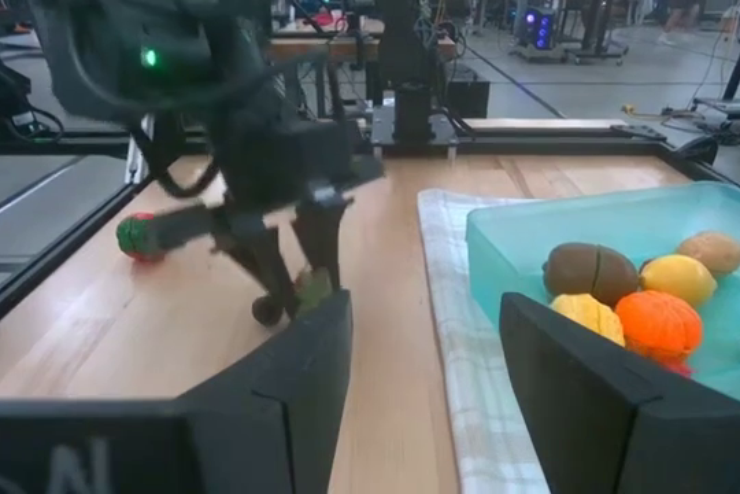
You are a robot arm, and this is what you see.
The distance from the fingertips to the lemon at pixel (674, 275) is 29.9 centimetres.
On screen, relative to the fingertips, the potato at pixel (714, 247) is higher.
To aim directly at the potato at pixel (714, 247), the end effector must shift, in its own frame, down.
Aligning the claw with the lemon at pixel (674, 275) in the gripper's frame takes 20.6 centimetres to the right and 8.1 centimetres down.
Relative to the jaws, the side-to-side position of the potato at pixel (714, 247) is 26.0 centimetres to the right.
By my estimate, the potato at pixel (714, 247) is 35.8 centimetres from the camera.
